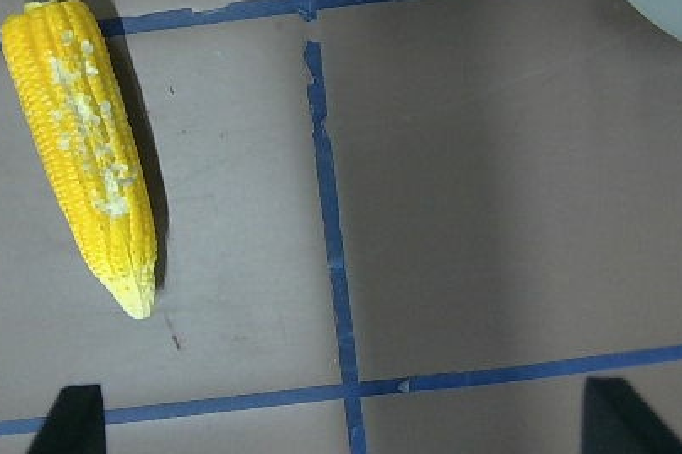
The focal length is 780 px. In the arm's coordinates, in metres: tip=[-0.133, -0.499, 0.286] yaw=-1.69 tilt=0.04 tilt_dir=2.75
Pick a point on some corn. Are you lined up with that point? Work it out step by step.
Corn: pixel (53, 44)
Going straight down, the gripper lands at: (306, 144)
Offset right in the picture ≈ -0.128 m
Offset up in the picture ≈ 0.062 m
Picture right, in the arm's axes = (cos(yaw), sin(yaw)) = (cos(-1.69), sin(-1.69)) = (-0.119, -0.993)
Picture up, in the arm's axes = (-sin(yaw), cos(yaw)) = (0.993, -0.119)
Move = offset right × picture right + offset up × picture up = -0.128 × (-0.119, -0.993) + 0.062 × (0.993, -0.119) = (0.077, 0.120) m
Target = tip + move = (-0.133, -0.499) + (0.077, 0.120) = (-0.056, -0.379) m
Length of the move = √(0.077² + 0.120²) = 0.143 m
Lined up (within 0.02 m)? 0.143 ≥ 0.02, so no
